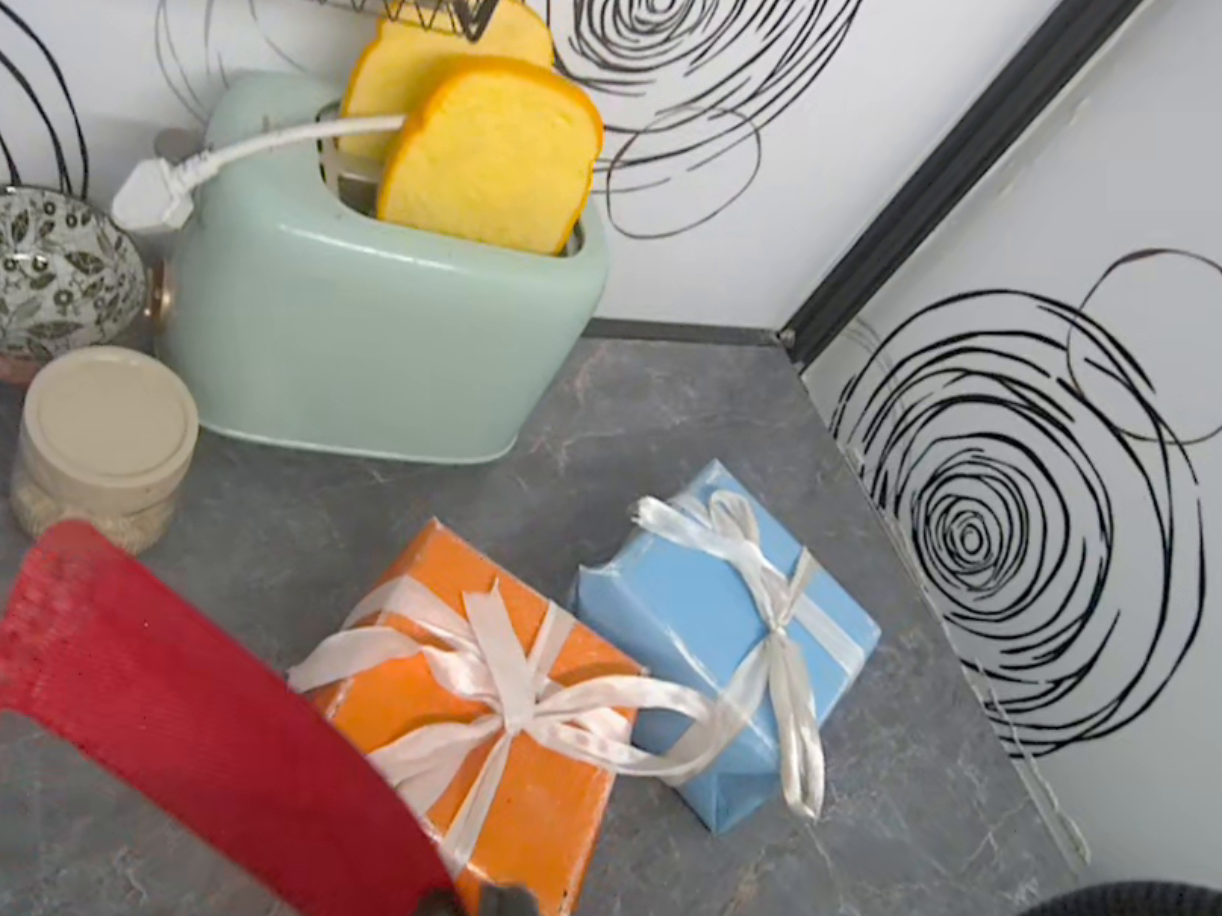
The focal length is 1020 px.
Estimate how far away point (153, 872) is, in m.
0.438
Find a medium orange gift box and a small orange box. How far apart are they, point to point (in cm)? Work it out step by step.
Medium orange gift box: pixel (483, 698), depth ≈ 45.4 cm
Small orange box: pixel (553, 792), depth ≈ 44.3 cm
Offset across the image ≈ 4.6 cm
Depth offset = 45.4 - 44.3 = 1.1 cm
Total distance = √(offset across the image² + depth offset²) = √(4.6² + 1.1²) = 4.7 cm
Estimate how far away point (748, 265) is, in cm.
82.9
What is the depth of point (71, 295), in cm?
58.7
